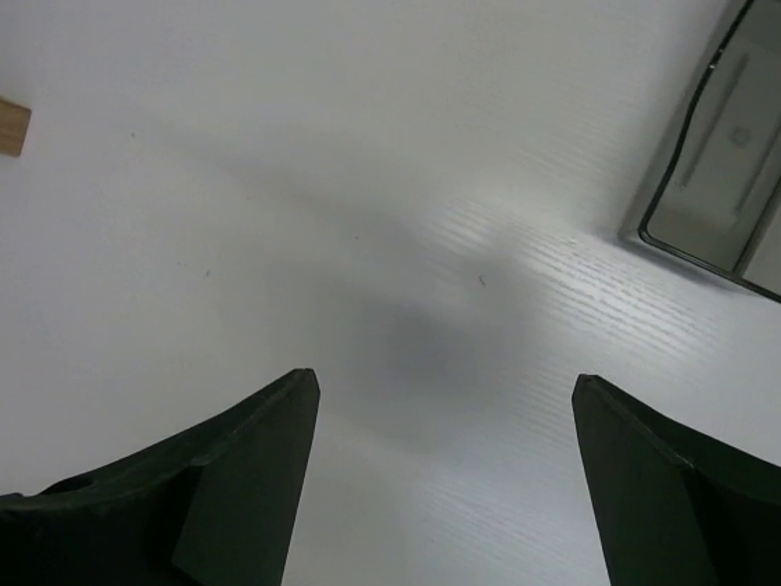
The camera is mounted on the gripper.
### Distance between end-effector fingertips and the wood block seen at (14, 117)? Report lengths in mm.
325 millimeters.

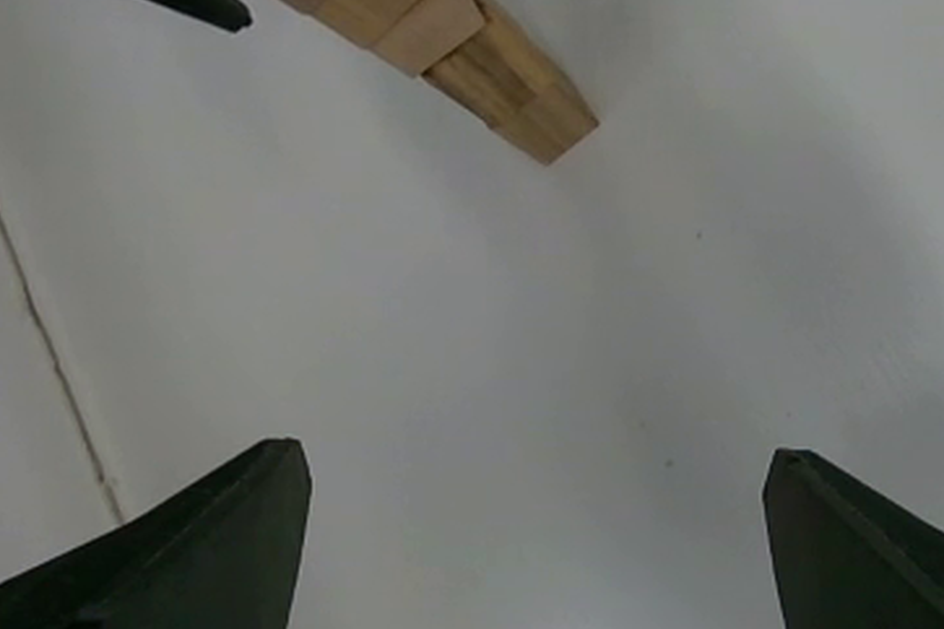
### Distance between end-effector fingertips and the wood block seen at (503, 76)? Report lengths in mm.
229 millimeters.

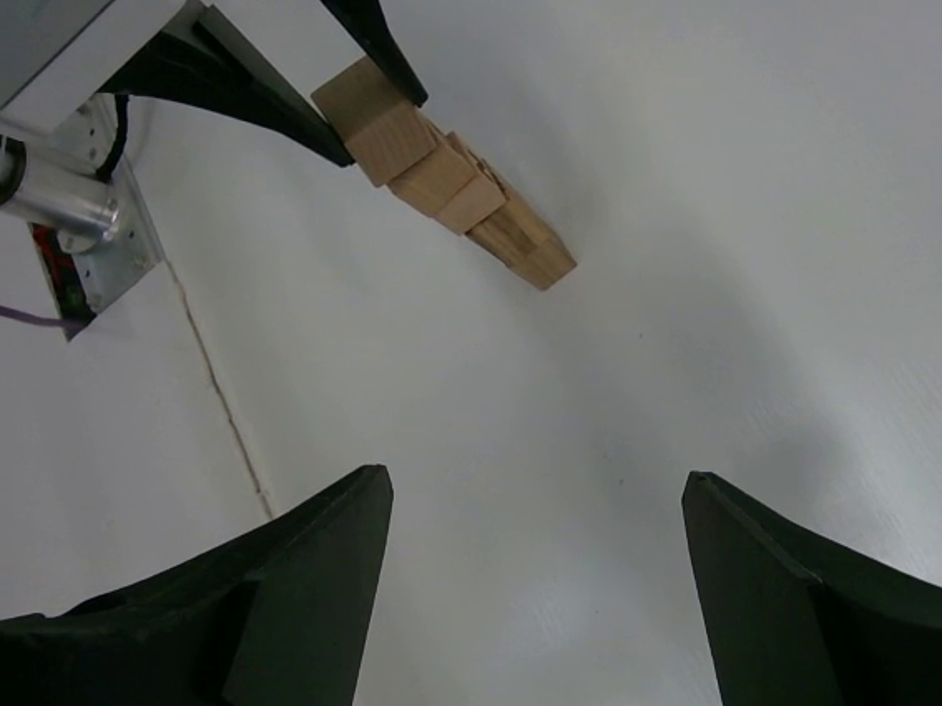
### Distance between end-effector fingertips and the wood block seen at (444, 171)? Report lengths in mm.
178 millimeters.

